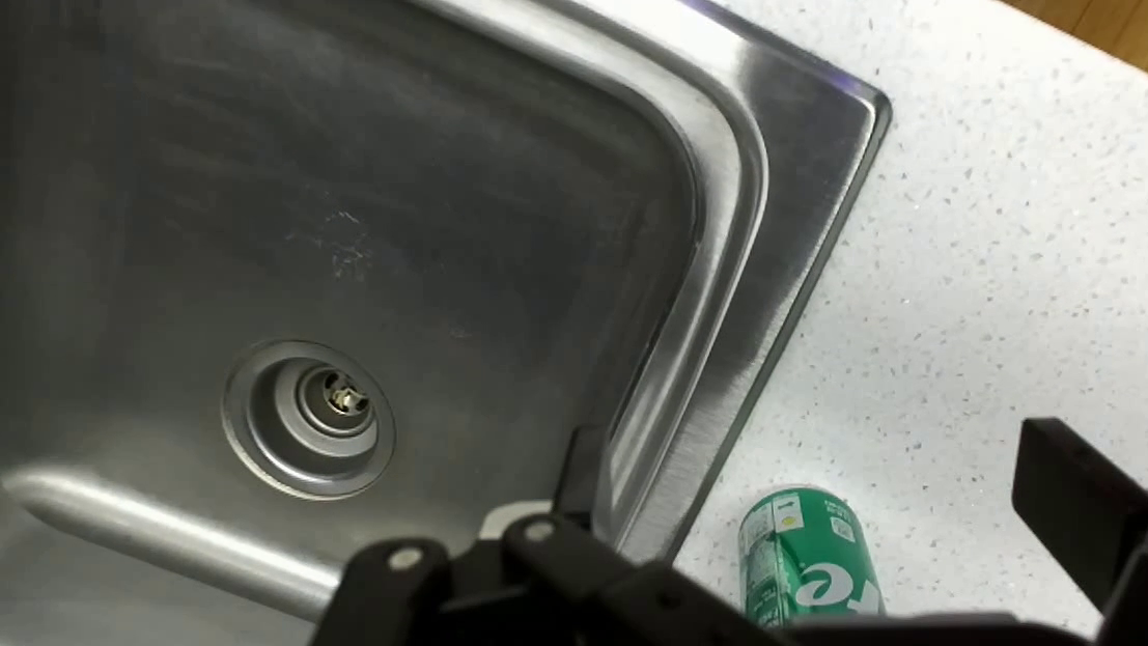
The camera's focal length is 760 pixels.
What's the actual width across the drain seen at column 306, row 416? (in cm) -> 11.0 cm
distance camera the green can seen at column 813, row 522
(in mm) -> 333 mm
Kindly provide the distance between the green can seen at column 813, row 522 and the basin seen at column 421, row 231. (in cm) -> 27.2 cm
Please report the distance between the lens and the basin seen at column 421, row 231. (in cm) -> 43.6 cm
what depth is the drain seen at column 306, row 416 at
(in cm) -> 50.0 cm
